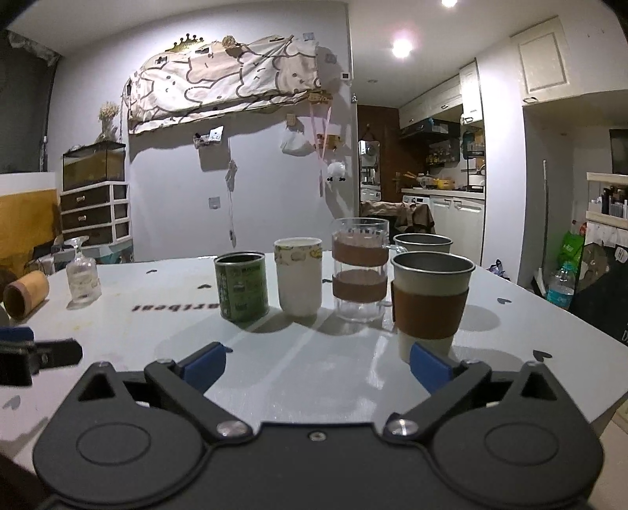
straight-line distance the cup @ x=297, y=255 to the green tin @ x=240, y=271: 0.08 m.
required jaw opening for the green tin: 0.07 m.
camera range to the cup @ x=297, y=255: 0.36 m.
